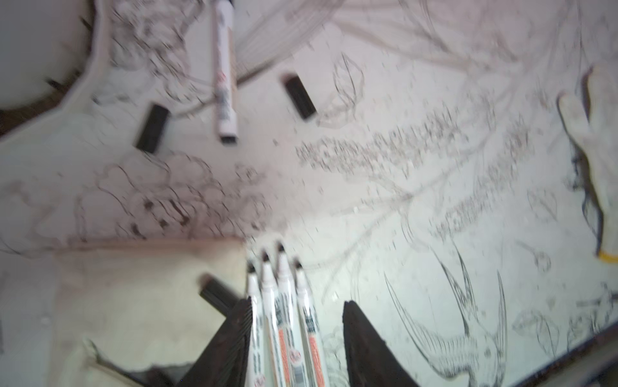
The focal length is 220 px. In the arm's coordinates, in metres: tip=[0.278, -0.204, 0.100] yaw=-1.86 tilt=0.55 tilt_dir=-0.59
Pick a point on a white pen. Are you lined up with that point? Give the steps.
White pen: at (284, 280)
Spot straight below the gripper: (275, 261)
Offset right in the picture ≈ 0.007 m
Offset up in the picture ≈ -0.014 m
Picture right, in the arm's axes = (cos(yaw), sin(yaw)) = (cos(-1.86), sin(-1.86)) = (-0.285, -0.958)
Picture up, in the arm's axes = (-sin(yaw), cos(yaw)) = (0.958, -0.285)
Move = offset right × picture right + offset up × picture up = 0.007 × (-0.285, -0.958) + (-0.014) × (0.958, -0.285) = (-0.015, -0.003) m
Target = tip + move = (0.278, -0.204) + (-0.015, -0.003) = (0.263, -0.207) m
Distance to move = √((-0.015)² + (-0.003)²) = 0.015 m
Lined up (within 0.02 m)? 0.015 < 0.02, so yes
